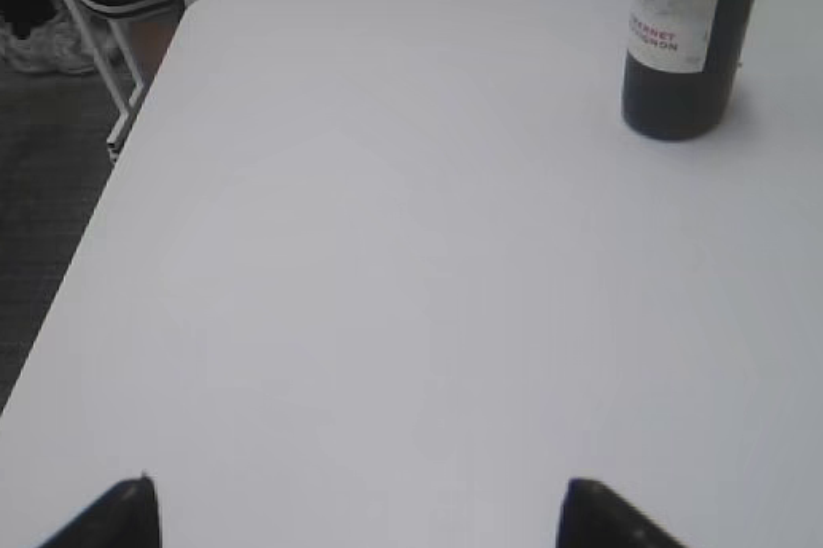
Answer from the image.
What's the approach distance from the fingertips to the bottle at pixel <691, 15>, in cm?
Still 28.2cm.
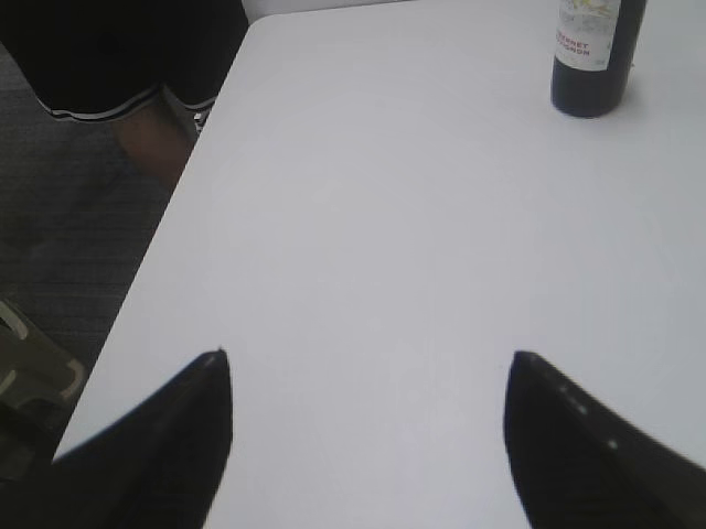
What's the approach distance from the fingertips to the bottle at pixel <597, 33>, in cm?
Still 28.4cm.
